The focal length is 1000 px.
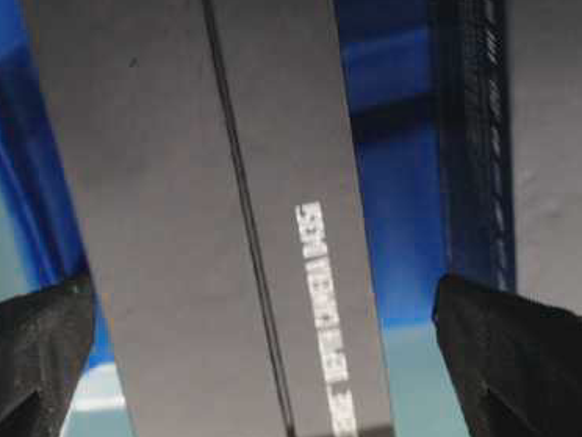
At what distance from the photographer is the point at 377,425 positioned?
8.05 inches

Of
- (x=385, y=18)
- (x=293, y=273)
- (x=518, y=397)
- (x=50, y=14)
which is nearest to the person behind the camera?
(x=518, y=397)

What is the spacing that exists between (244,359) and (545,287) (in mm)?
60

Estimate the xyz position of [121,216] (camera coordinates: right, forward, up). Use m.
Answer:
(-0.031, 0.183, 0.000)

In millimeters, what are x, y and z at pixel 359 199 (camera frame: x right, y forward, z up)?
(13, 185, 3)

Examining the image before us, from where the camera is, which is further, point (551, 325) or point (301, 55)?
point (301, 55)

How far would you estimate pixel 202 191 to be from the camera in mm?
182

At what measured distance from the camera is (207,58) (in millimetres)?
173

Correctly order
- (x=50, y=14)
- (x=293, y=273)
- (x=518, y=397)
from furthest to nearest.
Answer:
(x=293, y=273)
(x=50, y=14)
(x=518, y=397)

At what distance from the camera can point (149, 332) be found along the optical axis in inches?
7.59

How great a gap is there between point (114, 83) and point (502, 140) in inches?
2.83

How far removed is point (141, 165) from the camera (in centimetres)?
17.9

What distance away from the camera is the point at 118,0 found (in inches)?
6.61

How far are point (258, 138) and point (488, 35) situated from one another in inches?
1.87

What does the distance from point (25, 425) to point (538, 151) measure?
0.103m

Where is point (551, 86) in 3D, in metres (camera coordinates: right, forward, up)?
(0.046, 0.180, 0.023)

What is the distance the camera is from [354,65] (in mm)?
266

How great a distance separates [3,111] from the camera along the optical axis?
251 mm

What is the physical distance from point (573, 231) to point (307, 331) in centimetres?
5.4

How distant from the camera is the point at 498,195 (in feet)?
0.653

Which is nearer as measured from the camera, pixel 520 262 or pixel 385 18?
pixel 520 262

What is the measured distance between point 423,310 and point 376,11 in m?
0.091
